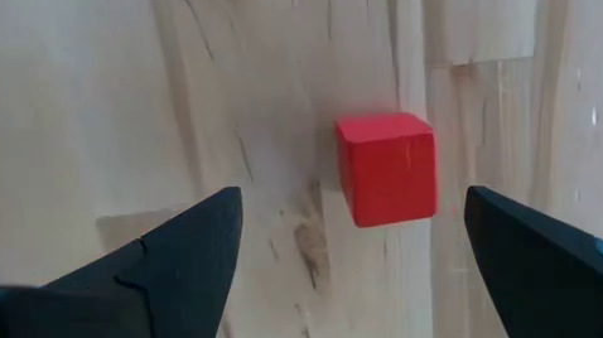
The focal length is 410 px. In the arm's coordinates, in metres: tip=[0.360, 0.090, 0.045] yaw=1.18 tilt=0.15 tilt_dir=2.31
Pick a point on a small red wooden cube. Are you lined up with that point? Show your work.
Small red wooden cube: at (385, 143)
Going straight down, the gripper lands at: (346, 173)
Error right in the picture ≈ 0.012 m
Error up in the picture ≈ 0.011 m
Picture right, in the arm's axes = (cos(yaw), sin(yaw)) = (cos(1.18), sin(1.18)) = (0.381, 0.925)
Picture up, in the arm's axes = (-sin(yaw), cos(yaw)) = (-0.925, 0.381)
Move = error right · picture right + error up · picture up = 0.012 · (0.381, 0.925) + 0.011 · (-0.925, 0.381) = (-0.006, 0.015) m
New position = tip + move = (0.360, 0.090) + (-0.006, 0.015) = (0.354, 0.105) m
Distance to move = √((-0.006)² + 0.015²) = 0.016 m
Lined up (within 0.02 m)? 0.016 < 0.02, so yes
